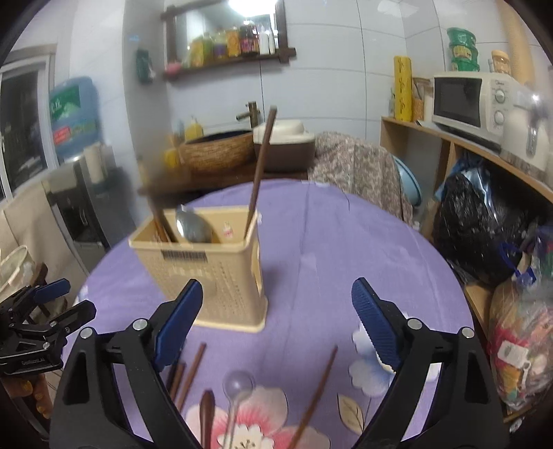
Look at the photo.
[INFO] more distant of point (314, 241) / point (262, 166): point (314, 241)
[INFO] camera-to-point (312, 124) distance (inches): 44
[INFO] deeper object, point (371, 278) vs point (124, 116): point (124, 116)
